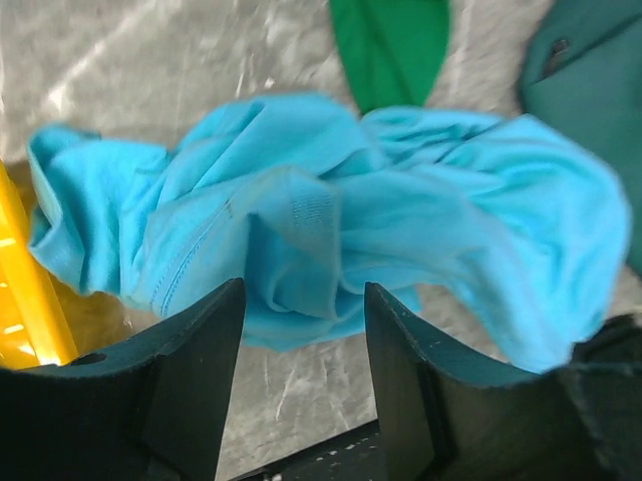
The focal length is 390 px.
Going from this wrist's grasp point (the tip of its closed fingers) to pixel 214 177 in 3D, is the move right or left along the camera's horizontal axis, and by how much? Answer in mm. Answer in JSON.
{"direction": "left", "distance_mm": 45}

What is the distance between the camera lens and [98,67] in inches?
8.82

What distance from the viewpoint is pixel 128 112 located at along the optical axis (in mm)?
231

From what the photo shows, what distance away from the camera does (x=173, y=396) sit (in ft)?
0.26

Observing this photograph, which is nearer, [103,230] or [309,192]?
[309,192]

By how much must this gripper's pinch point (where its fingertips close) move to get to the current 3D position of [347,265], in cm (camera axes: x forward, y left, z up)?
(6.3, -2.1, 0.6)

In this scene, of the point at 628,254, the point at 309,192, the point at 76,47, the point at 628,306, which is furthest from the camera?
the point at 628,306

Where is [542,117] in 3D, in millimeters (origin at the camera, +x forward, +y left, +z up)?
(304, -174, 98)

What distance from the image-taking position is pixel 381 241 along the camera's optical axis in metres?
0.21

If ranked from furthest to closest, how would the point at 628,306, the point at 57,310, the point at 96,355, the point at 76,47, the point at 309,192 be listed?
the point at 628,306
the point at 76,47
the point at 57,310
the point at 309,192
the point at 96,355

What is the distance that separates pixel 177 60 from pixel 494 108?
9.38 inches

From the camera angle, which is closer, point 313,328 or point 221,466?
point 313,328

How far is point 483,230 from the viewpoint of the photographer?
21.0 cm

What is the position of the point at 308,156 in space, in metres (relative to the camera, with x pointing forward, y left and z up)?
(0.196, 0.006, 0.043)

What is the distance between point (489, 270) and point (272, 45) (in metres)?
0.19

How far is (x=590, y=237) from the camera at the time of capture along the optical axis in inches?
10.20

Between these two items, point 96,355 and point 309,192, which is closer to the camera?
point 96,355

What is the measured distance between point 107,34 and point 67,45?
2.2 cm

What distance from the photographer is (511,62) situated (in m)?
0.31

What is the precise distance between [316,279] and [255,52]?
16.1 cm

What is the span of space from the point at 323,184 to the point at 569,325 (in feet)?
0.76

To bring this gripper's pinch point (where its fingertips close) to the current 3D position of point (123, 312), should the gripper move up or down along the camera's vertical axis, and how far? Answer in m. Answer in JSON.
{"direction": "down", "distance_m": 0.025}

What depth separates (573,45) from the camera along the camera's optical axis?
31.8 cm

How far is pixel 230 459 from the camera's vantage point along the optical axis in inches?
10.56

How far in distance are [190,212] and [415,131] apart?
6.06 inches

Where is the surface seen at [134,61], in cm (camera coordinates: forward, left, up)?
(22.9, 10.9, 10.7)

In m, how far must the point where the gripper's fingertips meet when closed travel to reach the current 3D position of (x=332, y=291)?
0.04
